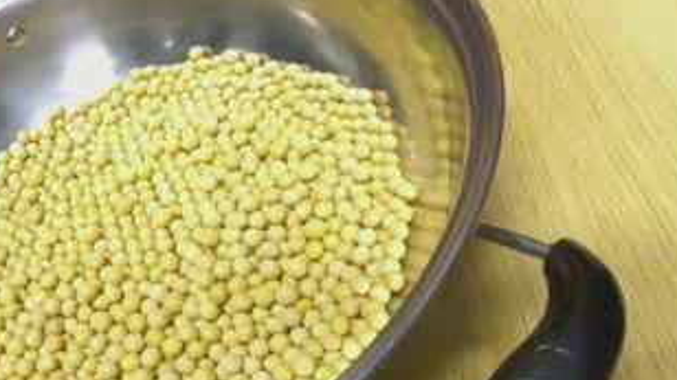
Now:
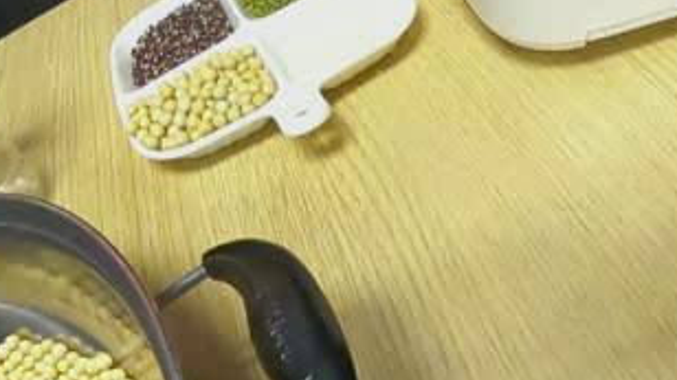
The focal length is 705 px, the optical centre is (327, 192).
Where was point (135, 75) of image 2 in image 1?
out of view
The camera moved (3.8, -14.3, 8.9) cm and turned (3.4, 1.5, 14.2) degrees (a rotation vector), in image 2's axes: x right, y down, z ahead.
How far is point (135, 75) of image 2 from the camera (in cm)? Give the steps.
Same point in image 1: out of view, so can't triangulate
Depth ≈ 36.2 cm
